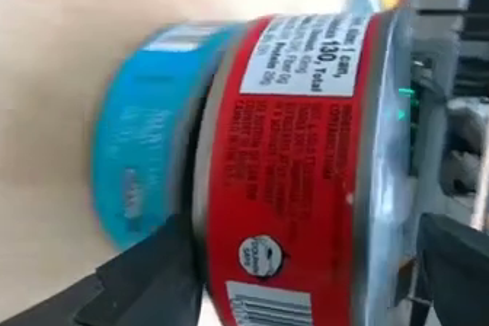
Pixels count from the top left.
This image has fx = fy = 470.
[INFO] Gripper-view vertical move to the red can @ [293, 179]: Up
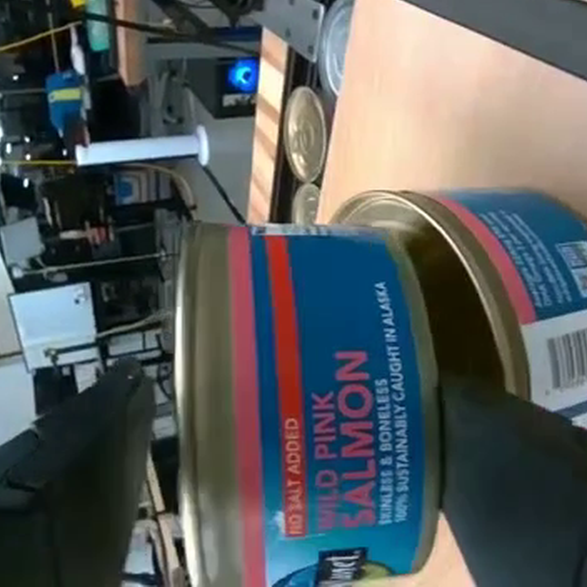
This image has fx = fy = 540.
[INFO] Gripper-view vertical move to the gold-topped tin @ [527, 287]: Up
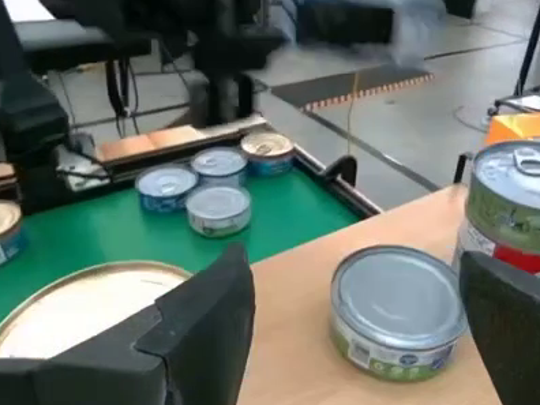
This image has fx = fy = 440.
[INFO] Gripper-view vertical move to the single silver-topped can: Down
